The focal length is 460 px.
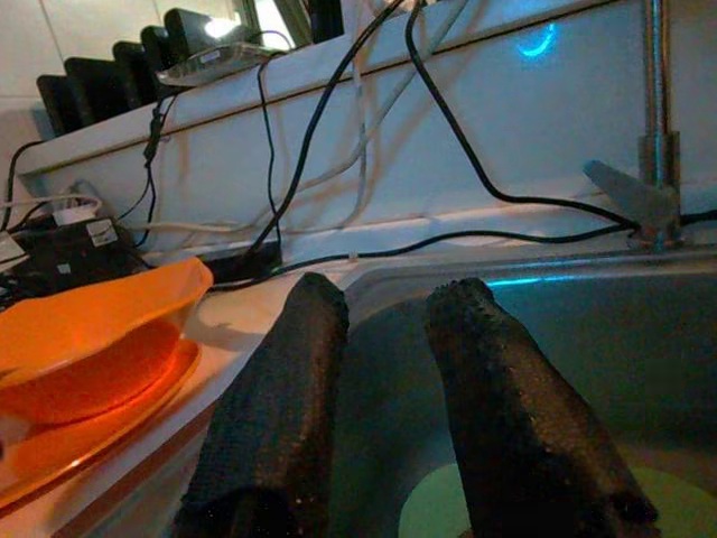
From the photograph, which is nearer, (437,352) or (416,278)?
(437,352)

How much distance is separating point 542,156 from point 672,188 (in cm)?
11.5

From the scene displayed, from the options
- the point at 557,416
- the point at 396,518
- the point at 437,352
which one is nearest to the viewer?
the point at 557,416

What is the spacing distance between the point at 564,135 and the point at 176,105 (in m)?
0.458

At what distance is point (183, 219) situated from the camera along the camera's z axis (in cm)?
64.6

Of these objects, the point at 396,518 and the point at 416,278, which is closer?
the point at 396,518

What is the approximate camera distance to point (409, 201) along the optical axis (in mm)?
505

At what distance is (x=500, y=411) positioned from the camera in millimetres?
65

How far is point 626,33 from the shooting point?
1.202 feet

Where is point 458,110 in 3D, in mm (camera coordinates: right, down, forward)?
(98, -152, 444)

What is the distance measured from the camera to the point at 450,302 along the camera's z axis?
9.3cm

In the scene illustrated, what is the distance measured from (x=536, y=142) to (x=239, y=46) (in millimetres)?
319

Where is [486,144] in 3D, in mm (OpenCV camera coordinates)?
(126, -118, 445)

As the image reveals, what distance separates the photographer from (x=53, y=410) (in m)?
0.268

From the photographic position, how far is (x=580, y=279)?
0.370 meters

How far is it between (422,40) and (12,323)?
0.417 m

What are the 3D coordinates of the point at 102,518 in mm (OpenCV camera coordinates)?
(-114, 113, 196)

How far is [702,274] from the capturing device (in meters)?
0.334

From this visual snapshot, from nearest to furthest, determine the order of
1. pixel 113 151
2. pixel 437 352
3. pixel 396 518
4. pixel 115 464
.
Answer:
pixel 437 352 < pixel 115 464 < pixel 396 518 < pixel 113 151

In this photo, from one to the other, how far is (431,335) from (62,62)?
1030mm

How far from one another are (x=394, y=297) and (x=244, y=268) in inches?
8.64

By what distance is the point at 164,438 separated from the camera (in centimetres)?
24.9

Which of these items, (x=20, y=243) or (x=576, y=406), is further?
(x=20, y=243)
